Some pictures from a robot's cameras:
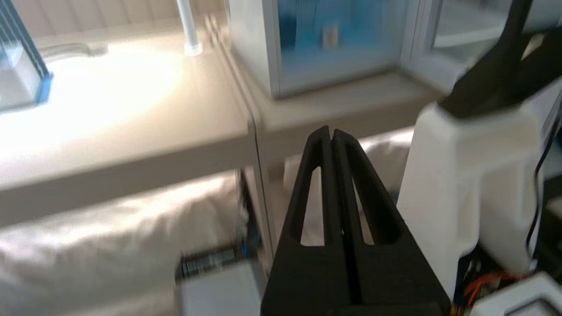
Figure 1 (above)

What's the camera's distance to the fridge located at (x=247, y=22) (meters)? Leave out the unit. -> 0.788
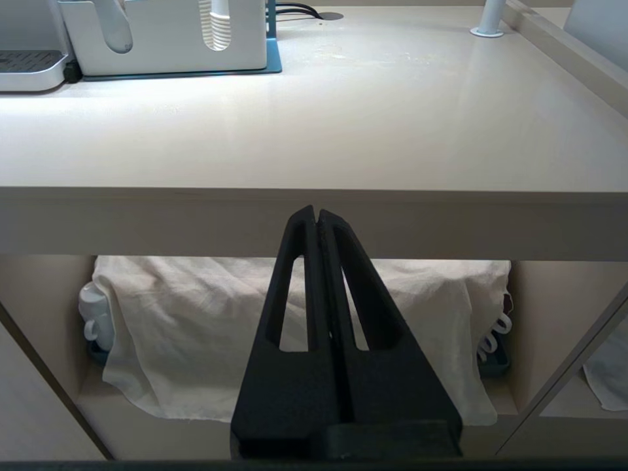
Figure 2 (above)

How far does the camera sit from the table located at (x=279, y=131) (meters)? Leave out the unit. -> 0.506
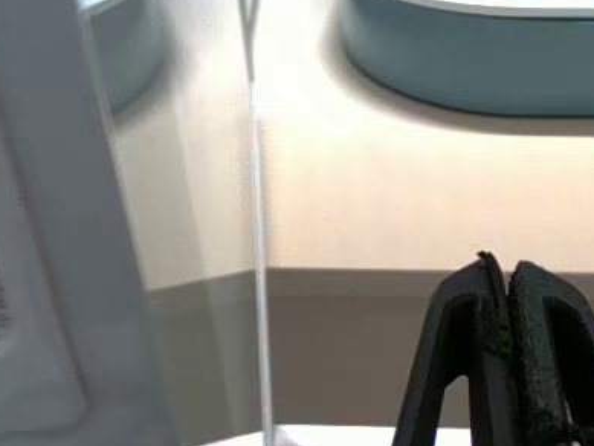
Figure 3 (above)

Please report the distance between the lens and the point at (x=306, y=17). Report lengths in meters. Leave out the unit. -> 0.587
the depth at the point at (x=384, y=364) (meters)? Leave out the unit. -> 0.428
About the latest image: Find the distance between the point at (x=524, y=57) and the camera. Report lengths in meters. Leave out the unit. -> 0.474
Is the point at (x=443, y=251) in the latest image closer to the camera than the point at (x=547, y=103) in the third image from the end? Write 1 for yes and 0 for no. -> 1
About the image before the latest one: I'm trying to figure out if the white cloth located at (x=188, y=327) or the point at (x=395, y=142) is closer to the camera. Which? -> point at (x=395, y=142)
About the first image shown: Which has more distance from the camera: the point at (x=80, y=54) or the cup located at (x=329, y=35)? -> point at (x=80, y=54)
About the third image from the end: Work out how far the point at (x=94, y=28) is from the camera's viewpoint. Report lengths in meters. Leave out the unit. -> 1.168
